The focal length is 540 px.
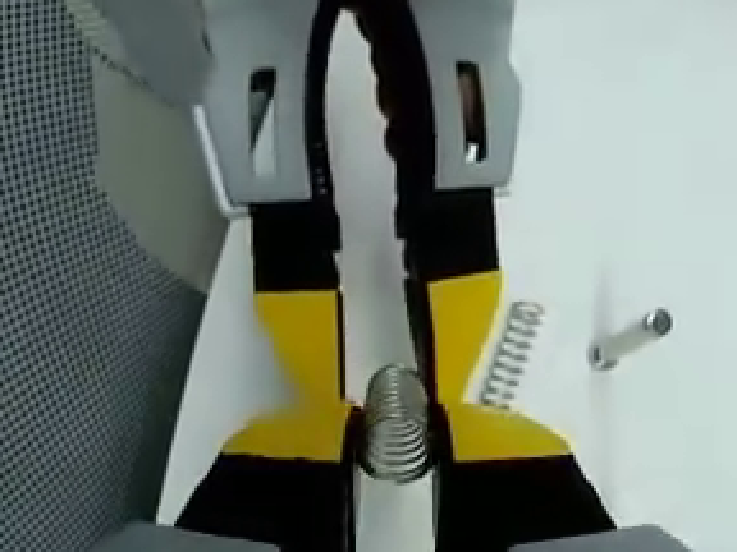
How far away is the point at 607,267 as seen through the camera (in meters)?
0.260

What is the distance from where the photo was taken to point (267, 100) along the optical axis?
12.7cm

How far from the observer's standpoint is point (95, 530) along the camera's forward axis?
215mm

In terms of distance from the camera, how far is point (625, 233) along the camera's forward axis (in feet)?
0.877

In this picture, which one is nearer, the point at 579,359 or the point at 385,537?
the point at 385,537

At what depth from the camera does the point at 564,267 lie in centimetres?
26.1

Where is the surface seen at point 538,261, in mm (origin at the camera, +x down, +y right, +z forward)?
(-5, 85, 262)

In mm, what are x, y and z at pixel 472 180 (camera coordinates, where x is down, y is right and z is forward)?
(-25, 27, 138)

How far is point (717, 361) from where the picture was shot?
0.785ft

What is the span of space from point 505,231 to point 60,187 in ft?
0.689

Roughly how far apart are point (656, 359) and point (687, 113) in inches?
6.63

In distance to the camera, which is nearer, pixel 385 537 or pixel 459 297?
pixel 459 297

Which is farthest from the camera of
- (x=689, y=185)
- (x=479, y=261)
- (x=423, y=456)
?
(x=689, y=185)

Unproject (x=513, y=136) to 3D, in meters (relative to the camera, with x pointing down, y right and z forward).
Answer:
(-0.036, 0.039, 0.137)

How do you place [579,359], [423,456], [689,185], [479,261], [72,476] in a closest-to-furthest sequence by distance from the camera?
[423,456]
[479,261]
[72,476]
[579,359]
[689,185]

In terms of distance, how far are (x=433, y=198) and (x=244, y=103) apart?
0.176ft

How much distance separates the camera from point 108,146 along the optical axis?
8.65 inches

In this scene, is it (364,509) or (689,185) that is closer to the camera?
(364,509)

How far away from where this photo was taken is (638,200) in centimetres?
27.4

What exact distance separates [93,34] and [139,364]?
15.8 centimetres

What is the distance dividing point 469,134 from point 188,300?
0.199 meters

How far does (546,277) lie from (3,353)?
246mm

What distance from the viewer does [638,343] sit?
20.2 cm
